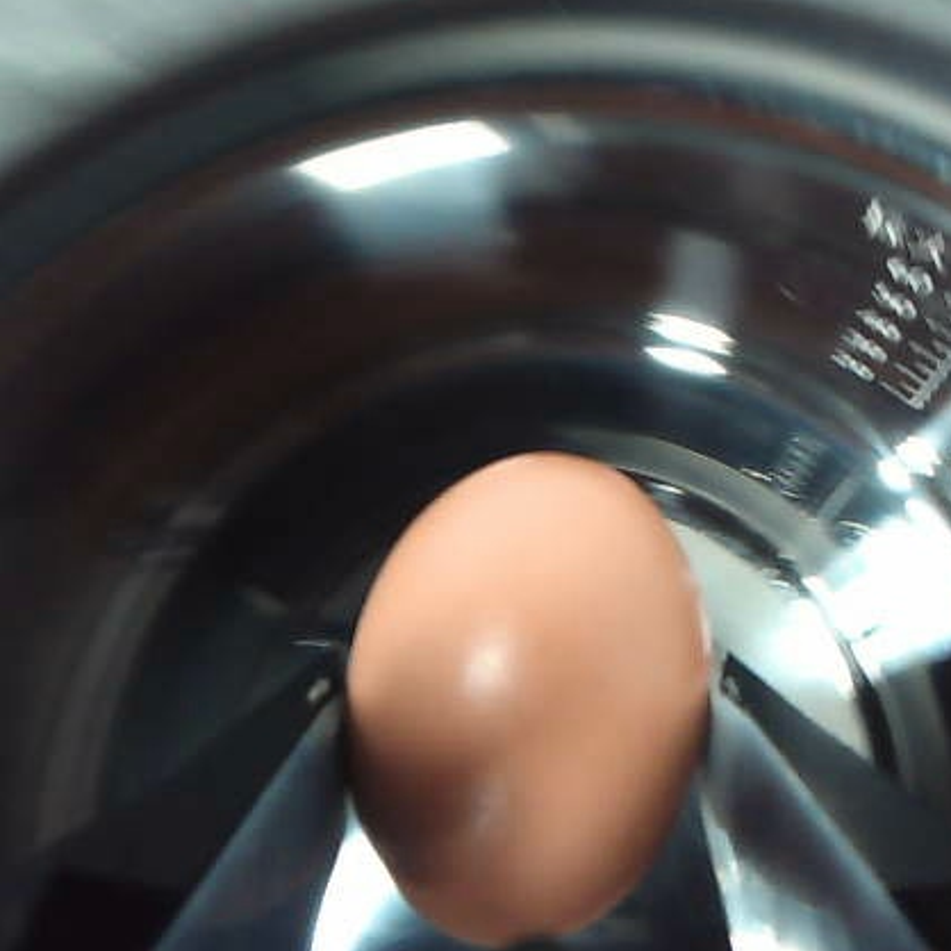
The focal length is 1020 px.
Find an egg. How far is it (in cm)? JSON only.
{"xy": [531, 670], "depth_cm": 10.2}
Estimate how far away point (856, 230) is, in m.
0.169
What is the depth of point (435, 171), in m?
0.181
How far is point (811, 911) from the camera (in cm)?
9.2
